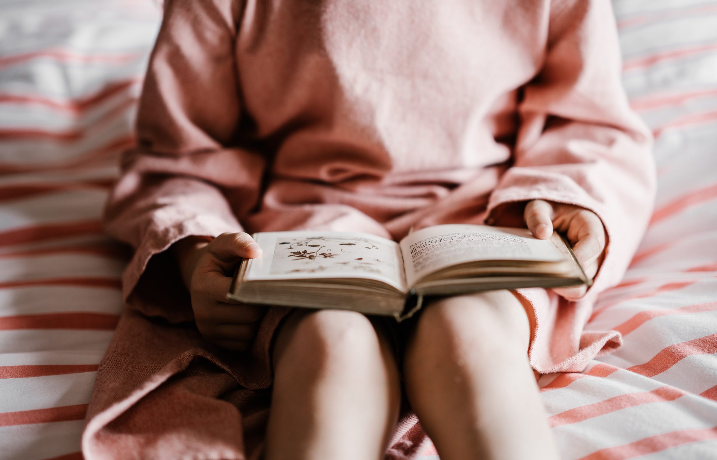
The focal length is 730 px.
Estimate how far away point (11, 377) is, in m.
0.503
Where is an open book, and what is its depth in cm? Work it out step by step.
Location: (399, 267)
Endpoints: (236, 276), (574, 259)
Size in pixels = sqrt((574 - 236)**2 + (276 - 259)**2) = 338 px
True size ~ 20.7 cm
Depth = focal length * true size / size in pixels = 730 * 20.7 / 338 = 44.7 cm
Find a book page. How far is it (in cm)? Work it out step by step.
Location: (470, 248)
Endpoints: (401, 250), (553, 243)
Size in pixels = sqrt((553 - 401)**2 + (250 - 243)**2) = 152 px
True size ~ 9.8 cm
Depth = focal length * true size / size in pixels = 730 * 9.8 / 152 = 47.1 cm
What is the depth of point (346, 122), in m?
0.588
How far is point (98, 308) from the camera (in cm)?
58.9
